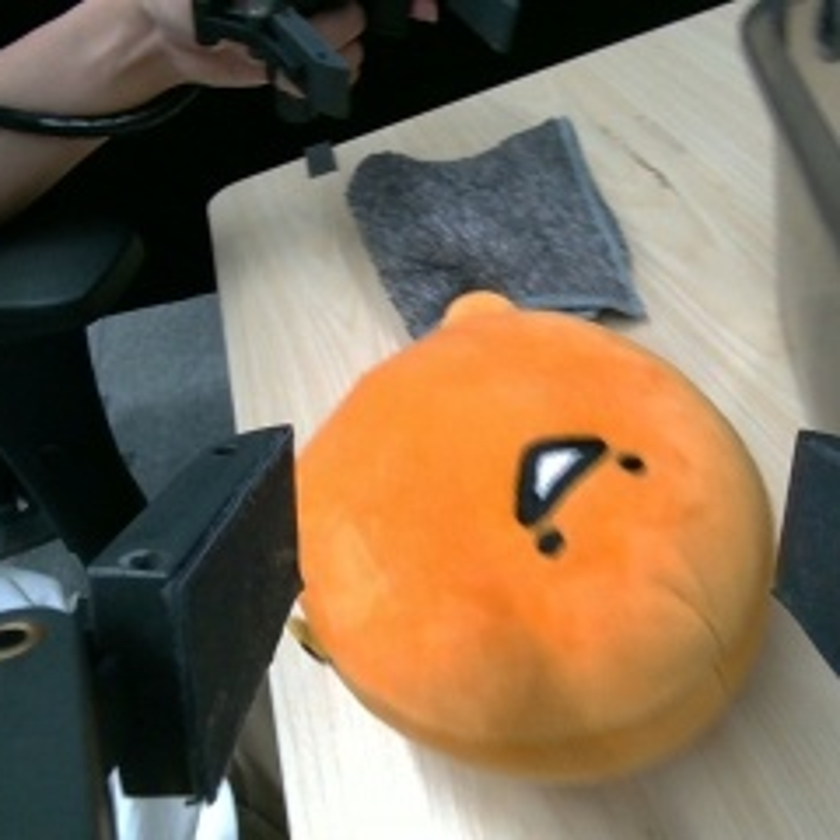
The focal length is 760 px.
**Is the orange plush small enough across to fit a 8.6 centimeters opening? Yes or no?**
No

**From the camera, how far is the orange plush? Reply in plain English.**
The orange plush has a depth from the camera of 16.7 centimeters.

